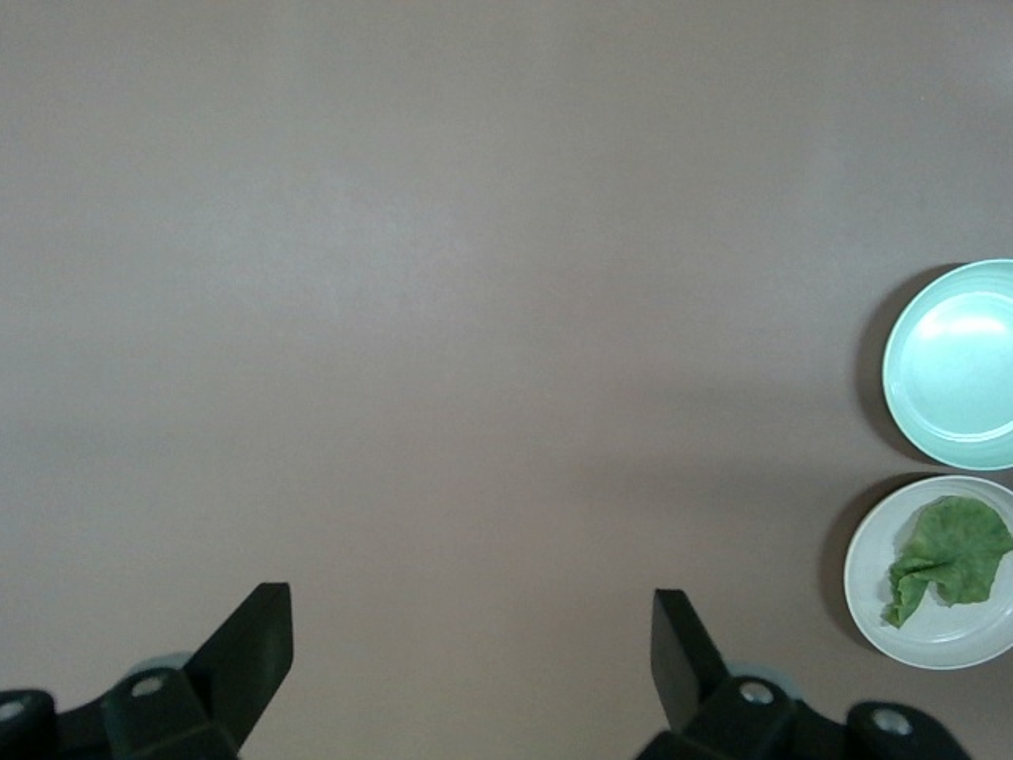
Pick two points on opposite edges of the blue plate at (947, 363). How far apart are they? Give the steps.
Real span ≈ 17.9 cm
Opposite edges: (948, 274), (948, 463)
Apparent span = 463 − 274 = 189 px
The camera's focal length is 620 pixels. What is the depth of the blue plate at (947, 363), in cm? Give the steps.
Distance = focal length × real span ÷ apparent span = 620 × 17.9 ÷ 189 = 58.7 cm
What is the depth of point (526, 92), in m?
0.579
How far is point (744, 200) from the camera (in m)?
0.583
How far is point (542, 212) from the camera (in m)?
0.592
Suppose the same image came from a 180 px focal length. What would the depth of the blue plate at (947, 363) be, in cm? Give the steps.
Distance = focal length × real span ÷ apparent span = 180 × 17.9 ÷ 189 = 17.0 cm
